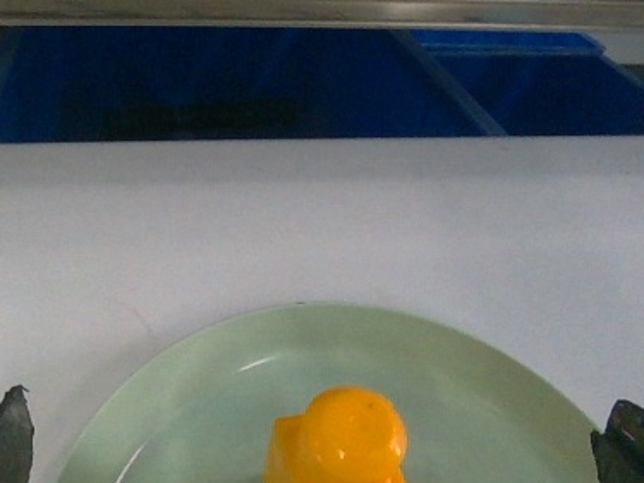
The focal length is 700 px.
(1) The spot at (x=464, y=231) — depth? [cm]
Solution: 32.6cm
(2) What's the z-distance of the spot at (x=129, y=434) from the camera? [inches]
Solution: 8.3in
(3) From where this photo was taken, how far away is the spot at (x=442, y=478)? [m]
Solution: 0.225m
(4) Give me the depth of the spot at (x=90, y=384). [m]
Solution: 0.231m
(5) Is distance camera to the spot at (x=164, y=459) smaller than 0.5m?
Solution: Yes
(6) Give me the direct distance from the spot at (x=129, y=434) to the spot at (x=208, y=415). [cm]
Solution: 2.6cm
